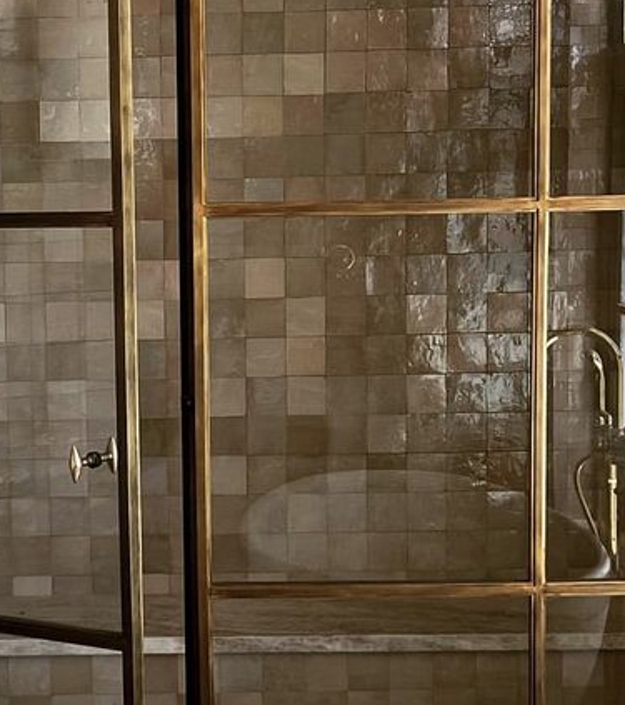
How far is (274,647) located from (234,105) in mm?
1039

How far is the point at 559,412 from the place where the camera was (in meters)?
2.85

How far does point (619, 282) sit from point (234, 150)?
0.76 meters

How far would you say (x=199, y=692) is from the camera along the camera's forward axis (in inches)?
115

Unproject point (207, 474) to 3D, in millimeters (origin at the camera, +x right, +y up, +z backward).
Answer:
(-201, -233, -2885)

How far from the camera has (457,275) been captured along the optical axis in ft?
9.26

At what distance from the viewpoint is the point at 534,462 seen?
2856 millimetres

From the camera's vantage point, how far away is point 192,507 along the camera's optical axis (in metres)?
2.90

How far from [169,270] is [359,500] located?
0.59 m

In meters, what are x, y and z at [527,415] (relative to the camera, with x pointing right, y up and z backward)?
(0.41, -0.12, -2.85)

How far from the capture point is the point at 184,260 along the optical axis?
9.41 ft

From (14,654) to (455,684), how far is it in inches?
33.3

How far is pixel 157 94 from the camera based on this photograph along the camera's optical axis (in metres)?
2.89

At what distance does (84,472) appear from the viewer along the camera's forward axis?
106 inches

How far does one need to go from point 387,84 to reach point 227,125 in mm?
308

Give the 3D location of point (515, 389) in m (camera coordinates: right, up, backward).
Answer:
(0.39, -0.07, -2.84)

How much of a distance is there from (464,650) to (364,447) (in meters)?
0.45

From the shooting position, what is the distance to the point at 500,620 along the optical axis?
2.90 metres
